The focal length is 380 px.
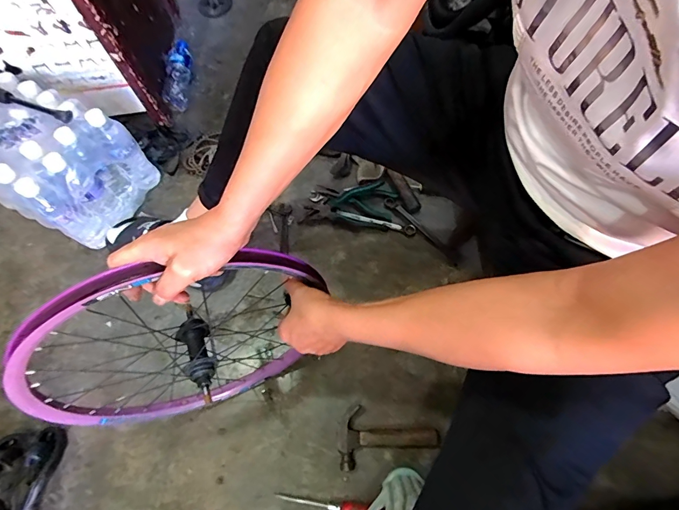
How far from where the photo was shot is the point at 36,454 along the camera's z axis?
665mm

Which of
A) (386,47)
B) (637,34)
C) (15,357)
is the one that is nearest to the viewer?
(637,34)

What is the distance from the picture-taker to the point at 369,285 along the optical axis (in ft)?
2.672

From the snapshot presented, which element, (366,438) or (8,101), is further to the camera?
(8,101)

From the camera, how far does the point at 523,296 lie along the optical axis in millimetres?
311

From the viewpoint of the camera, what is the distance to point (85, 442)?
720 mm

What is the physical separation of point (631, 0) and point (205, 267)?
370mm

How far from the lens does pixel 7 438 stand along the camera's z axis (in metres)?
0.715

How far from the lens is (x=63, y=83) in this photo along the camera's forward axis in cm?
92.3

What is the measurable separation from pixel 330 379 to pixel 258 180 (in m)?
0.474

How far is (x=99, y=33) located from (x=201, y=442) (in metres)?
0.803

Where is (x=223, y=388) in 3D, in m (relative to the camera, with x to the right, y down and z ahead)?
(-0.215, 0.248, 0.720)

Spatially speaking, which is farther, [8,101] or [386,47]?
[8,101]

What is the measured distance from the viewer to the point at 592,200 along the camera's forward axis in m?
0.312

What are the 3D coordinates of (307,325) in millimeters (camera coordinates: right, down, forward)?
(-37, 82, 450)

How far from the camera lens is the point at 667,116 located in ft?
0.585

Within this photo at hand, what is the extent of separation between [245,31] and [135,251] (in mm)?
1035

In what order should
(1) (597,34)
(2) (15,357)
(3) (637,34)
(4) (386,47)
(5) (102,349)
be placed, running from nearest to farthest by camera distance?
(3) (637,34) → (1) (597,34) → (4) (386,47) → (2) (15,357) → (5) (102,349)

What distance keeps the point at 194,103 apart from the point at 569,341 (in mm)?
1072

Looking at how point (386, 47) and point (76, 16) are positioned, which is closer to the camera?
point (386, 47)

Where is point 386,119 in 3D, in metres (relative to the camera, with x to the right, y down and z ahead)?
(0.066, -0.187, 0.530)

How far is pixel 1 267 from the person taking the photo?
87.4cm

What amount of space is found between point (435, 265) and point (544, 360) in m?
0.543
